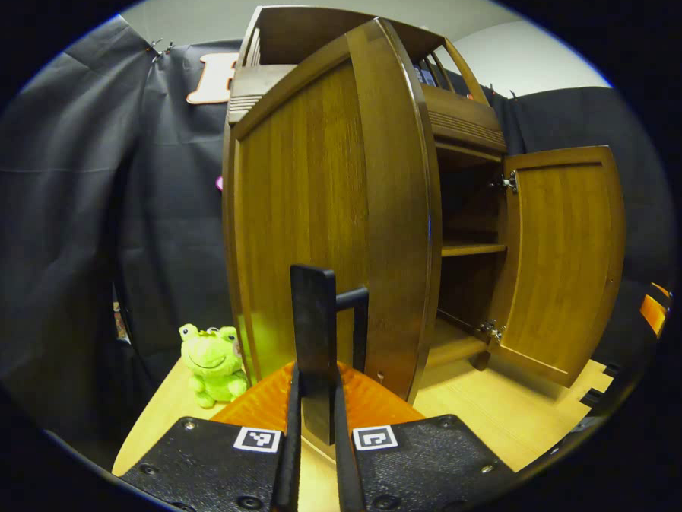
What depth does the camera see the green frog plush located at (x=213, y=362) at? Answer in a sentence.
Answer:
From where the picture was taken, the green frog plush located at (x=213, y=362) is about 379 millimeters away.
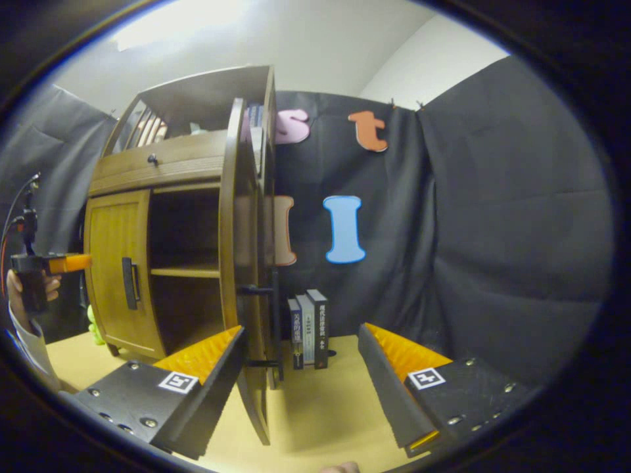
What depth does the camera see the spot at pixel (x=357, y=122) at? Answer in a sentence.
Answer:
From where the picture was taken, the spot at pixel (x=357, y=122) is about 913 millimeters away.
